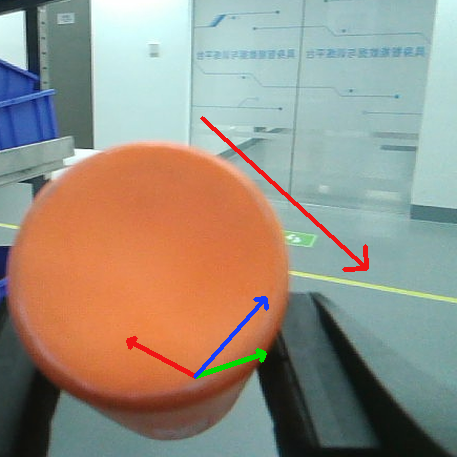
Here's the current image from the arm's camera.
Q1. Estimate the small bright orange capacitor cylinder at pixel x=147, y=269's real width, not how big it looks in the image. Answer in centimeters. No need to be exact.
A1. 4 centimeters

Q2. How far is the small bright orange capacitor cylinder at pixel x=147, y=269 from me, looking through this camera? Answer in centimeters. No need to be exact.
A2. 8 centimeters

